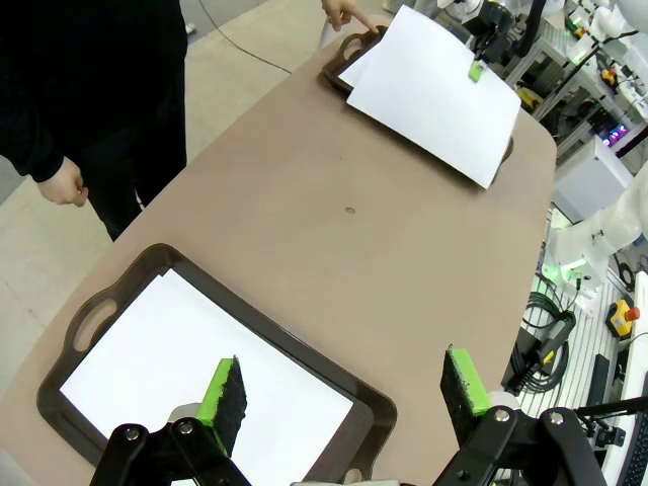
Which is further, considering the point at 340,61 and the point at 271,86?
the point at 271,86

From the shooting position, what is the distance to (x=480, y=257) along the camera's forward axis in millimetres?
595

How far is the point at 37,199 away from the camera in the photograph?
4.208 ft

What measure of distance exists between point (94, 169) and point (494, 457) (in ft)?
2.532

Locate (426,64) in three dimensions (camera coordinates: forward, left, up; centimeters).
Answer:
(56.7, -18.3, 31.8)

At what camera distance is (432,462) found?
1.451 ft

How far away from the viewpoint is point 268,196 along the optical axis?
1.760 feet

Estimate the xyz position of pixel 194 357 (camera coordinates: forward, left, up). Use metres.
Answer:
(0.420, 0.157, -0.138)

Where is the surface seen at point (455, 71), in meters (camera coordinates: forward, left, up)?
(0.569, -0.236, 0.311)

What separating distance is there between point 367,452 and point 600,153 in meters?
2.102

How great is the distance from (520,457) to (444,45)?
2.135 ft

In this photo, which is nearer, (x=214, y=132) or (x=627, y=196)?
(x=627, y=196)

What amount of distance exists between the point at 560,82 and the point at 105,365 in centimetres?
231.8

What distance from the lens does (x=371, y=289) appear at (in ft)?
1.709

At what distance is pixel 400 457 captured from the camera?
436 mm

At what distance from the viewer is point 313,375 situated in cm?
44.9

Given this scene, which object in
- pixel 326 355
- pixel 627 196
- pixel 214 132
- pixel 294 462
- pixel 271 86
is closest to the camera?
pixel 294 462

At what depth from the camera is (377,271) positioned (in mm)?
534

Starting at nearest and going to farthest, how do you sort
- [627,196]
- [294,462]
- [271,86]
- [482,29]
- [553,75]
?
[294,462]
[482,29]
[627,196]
[271,86]
[553,75]

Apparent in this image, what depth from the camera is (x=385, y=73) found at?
579 mm

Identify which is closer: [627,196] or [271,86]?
[627,196]

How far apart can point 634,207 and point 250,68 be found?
1.891 metres

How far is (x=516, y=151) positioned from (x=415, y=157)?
0.997 ft
